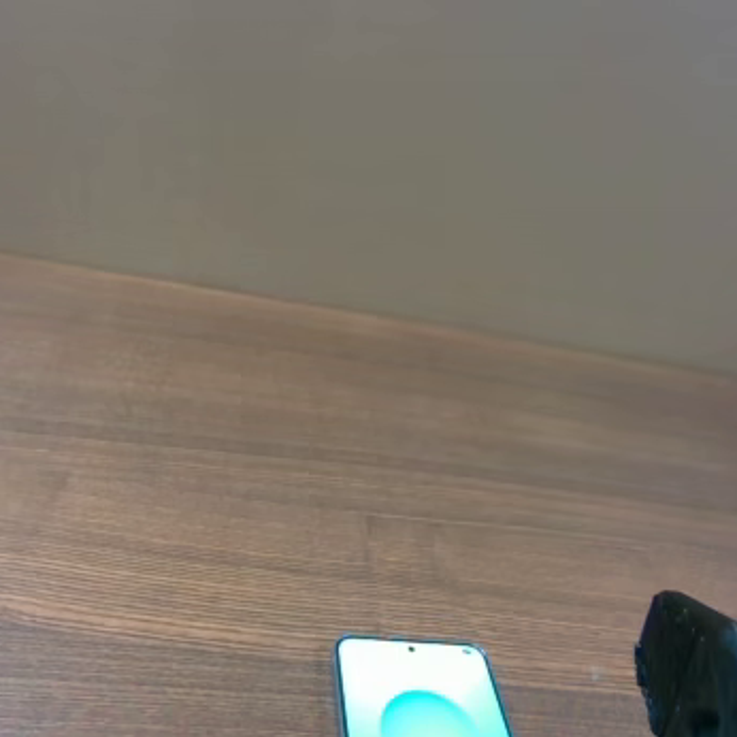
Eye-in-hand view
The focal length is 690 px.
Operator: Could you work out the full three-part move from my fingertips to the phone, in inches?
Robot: 1.8 right, 6.6 down, 4.9 forward
